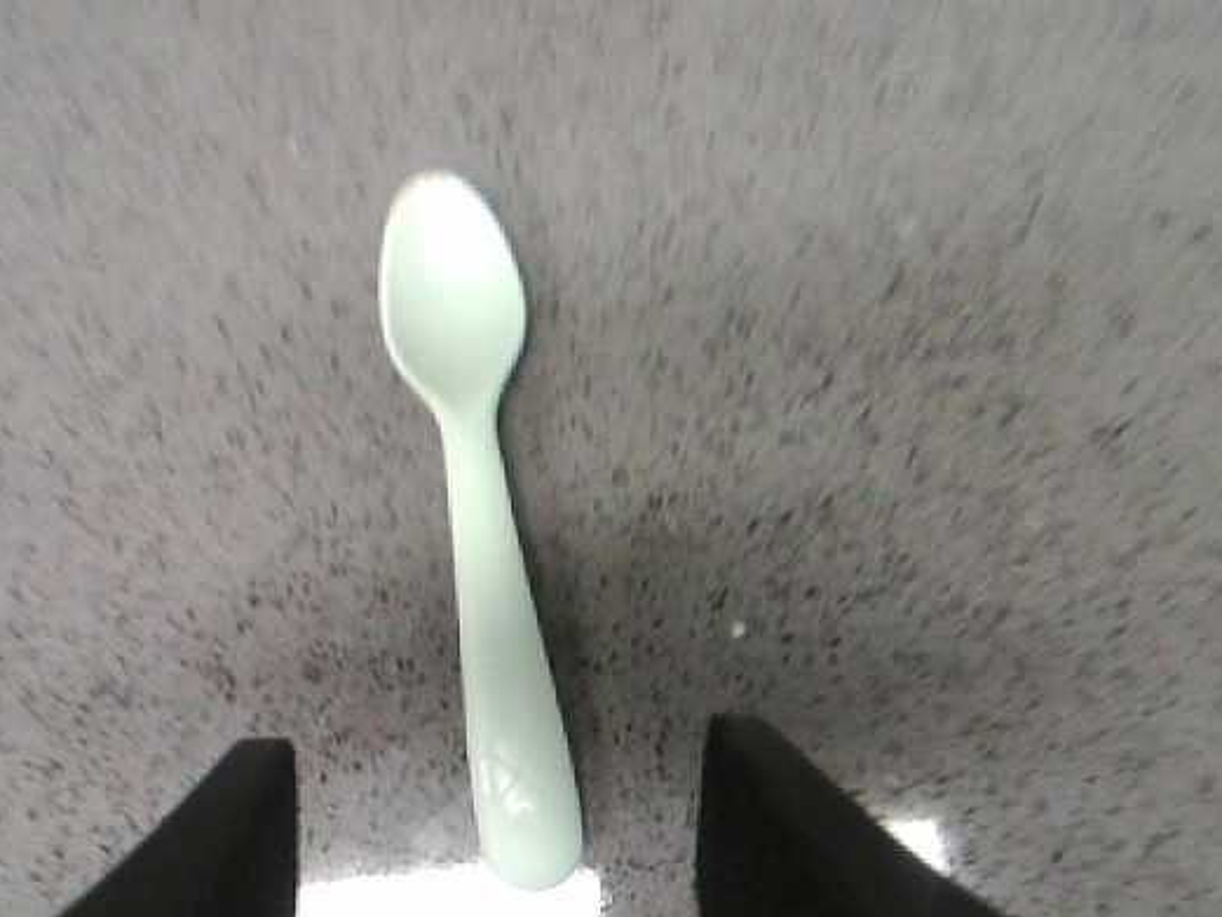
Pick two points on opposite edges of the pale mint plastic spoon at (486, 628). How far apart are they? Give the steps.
True span ≈ 15.8 cm
Edge pixels: (438, 171), (514, 882)
Apparent span = sqrt((514 - 438)^2 + (882 - 171)^2) = 715 px
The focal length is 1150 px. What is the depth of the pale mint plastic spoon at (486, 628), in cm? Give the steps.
Depth = focal length * true span / apparent span = 1150 * 15.8 / 715 = 25.4 cm
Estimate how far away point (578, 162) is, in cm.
27.0
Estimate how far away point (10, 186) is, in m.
0.291
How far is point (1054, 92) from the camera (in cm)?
25.7
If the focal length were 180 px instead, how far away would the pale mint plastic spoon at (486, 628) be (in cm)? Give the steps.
Depth = focal length * true span / apparent span = 180 * 15.8 / 715 = 4.0 cm
